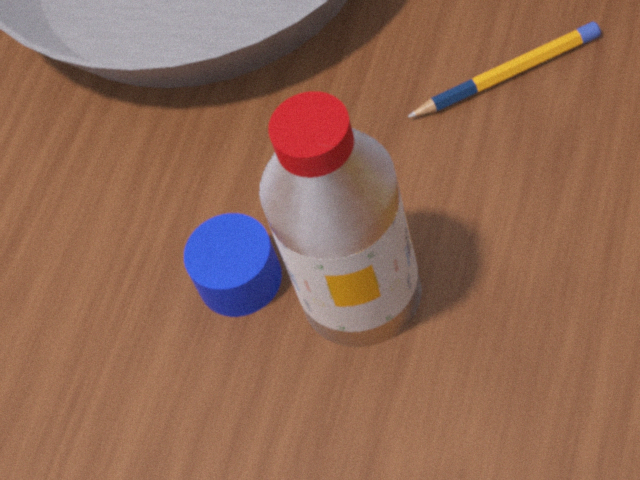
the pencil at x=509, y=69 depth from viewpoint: 61.5 centimeters
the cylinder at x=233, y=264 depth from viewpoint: 56.2 centimeters
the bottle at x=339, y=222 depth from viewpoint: 48.0 centimeters
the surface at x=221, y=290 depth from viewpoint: 55.8 centimeters
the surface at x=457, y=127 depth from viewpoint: 61.1 centimeters
